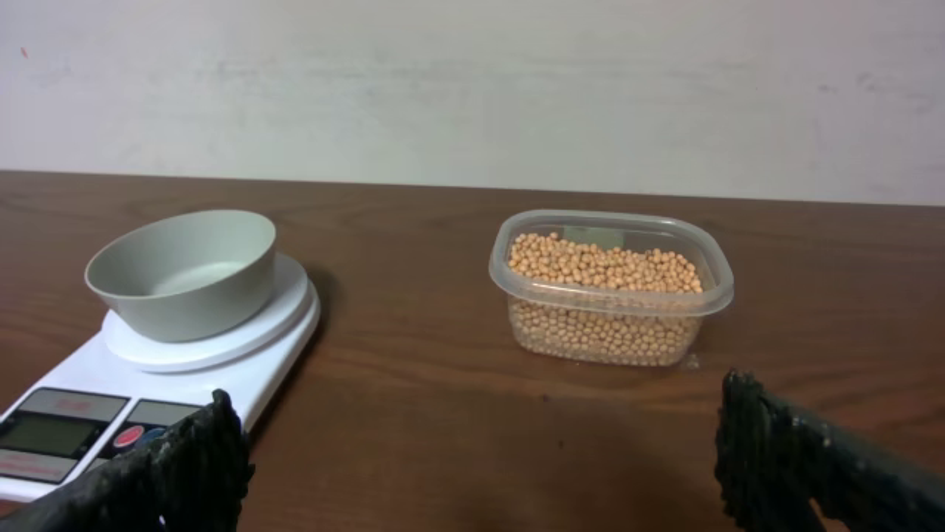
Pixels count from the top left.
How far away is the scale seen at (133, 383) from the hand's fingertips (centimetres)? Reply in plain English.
The gap between the jaw tips and the scale seen at (133, 383) is about 30.5 centimetres.

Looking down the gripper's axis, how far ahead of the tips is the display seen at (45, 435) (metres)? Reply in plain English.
Looking down the gripper's axis, the fingertips are behind the display seen at (45, 435) by 0.138 metres.

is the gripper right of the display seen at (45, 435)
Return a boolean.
true

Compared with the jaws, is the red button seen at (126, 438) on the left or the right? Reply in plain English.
Relative to the end effector, the red button seen at (126, 438) falls on the left.

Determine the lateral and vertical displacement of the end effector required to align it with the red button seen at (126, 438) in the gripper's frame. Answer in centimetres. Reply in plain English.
To line the gripper up with the red button seen at (126, 438) in its own frame, it should move 20.0 centimetres to the left and 13.6 centimetres down.

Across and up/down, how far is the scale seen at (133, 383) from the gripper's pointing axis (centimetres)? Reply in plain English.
The sideways and vertical offset from the gripper's axis to the scale seen at (133, 383) is 21.7 centimetres to the left and 12.6 centimetres down.

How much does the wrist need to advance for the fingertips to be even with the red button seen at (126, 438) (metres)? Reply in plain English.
To be level with the red button seen at (126, 438), the gripper must still advance 0.136 metres.

